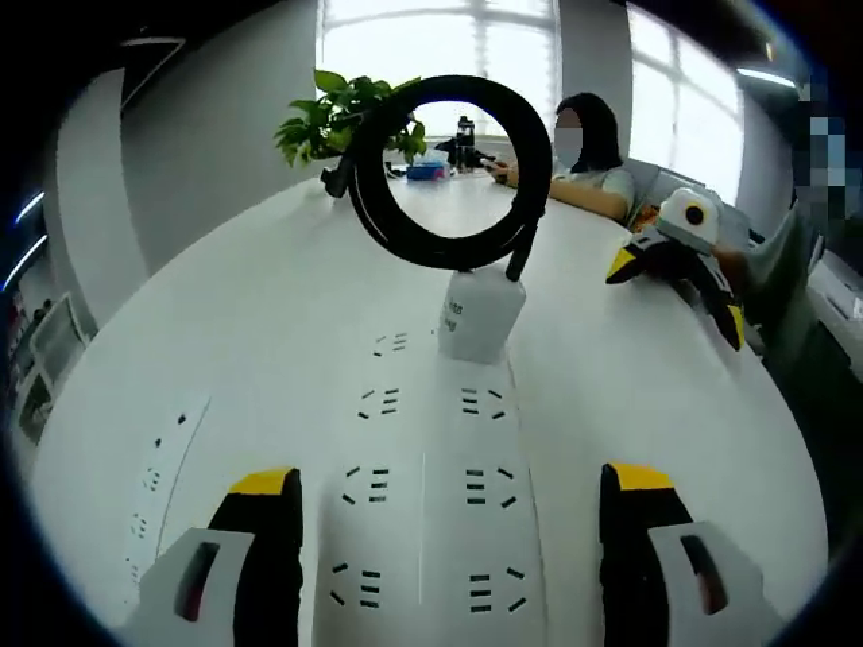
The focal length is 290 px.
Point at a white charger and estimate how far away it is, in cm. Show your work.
Location: (480, 313)
Opposite edges: (443, 303), (515, 321)
Apparent size = √((515 - 443)² + (321 - 303)²) = 74 px
True size ≈ 3.8 cm
Distance = focal length × true size / apparent size = 290 × 3.8 / 74 = 14.9 cm
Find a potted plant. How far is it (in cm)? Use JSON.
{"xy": [337, 116], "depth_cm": 44.6}
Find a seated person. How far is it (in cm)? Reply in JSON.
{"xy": [583, 154], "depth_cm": 64.7}
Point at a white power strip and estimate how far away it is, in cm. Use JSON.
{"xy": [425, 519], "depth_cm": 9.0}
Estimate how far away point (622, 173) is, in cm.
60.9
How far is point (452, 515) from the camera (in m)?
0.09
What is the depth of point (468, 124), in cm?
85.4
